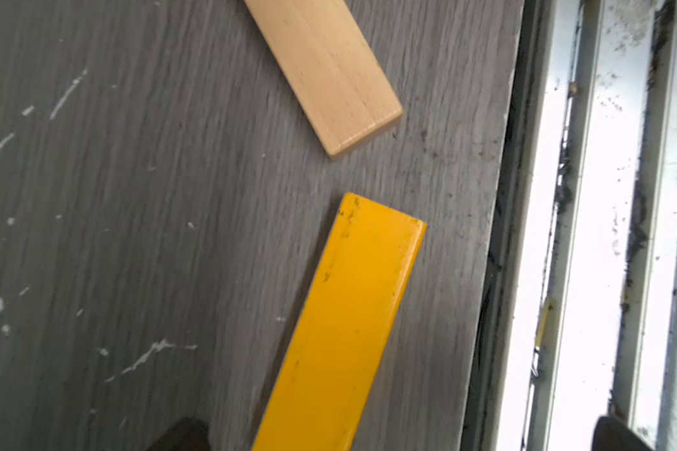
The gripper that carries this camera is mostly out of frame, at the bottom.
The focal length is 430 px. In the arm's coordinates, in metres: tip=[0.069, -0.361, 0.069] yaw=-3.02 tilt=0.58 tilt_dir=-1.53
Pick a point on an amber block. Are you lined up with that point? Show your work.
Amber block: at (336, 351)
Spot straight below the gripper: (380, 372)
Error right in the picture ≈ -0.015 m
Error up in the picture ≈ 0.011 m
Picture right, in the arm's axes = (cos(yaw), sin(yaw)) = (cos(-3.02), sin(-3.02)) = (-0.993, -0.121)
Picture up, in the arm's axes = (-sin(yaw), cos(yaw)) = (0.121, -0.993)
Move = error right · picture right + error up · picture up = -0.015 · (-0.993, -0.121) + 0.011 · (0.121, -0.993) = (0.016, -0.009) m
Target = tip + move = (0.069, -0.361) + (0.016, -0.009) = (0.085, -0.370) m
Distance to move = √(0.016² + (-0.009)²) = 0.018 m
Lined up (within 0.02 m)? 0.018 < 0.02, so yes
